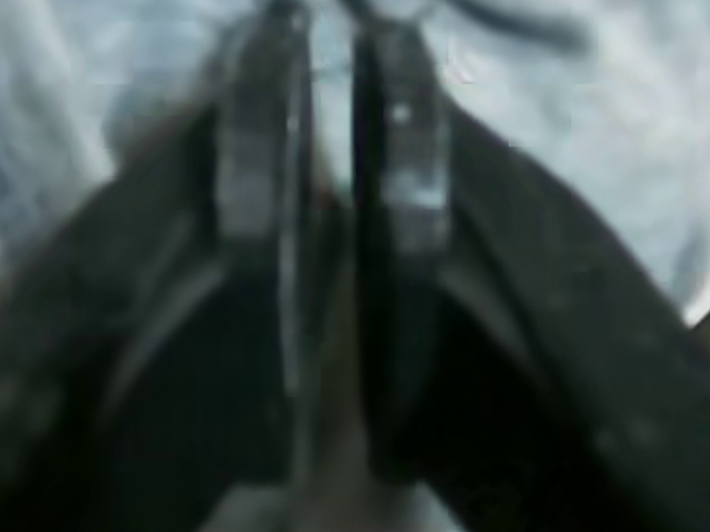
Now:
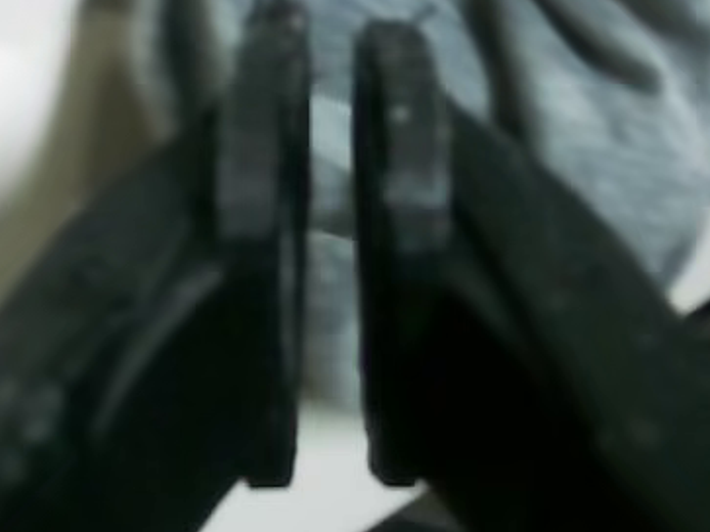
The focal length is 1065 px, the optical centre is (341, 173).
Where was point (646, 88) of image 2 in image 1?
[580, 54]
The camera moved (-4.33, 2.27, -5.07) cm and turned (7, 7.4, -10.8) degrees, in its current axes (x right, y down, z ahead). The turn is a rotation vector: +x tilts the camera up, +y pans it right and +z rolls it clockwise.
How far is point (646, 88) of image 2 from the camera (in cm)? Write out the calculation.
Same point in image 1: (580, 54)
Lens distortion: small
With the camera's turn undone = (580, 54) rotated by (-7, -7.4, 10.8) degrees = (444, 218)
Shift in x = 444 - 646 = -202 px
Pixels from centre = 444 - 341 = 103 px
Depth = (focal length * move right - pixels from centre * move ahead) / shift = (1065 * (-4.33) - 103 * (-5.07)) / (-202) = (-4611.45 - (-522.21)) / (-202) = -4089.24 / (-202) = 20.2 cm
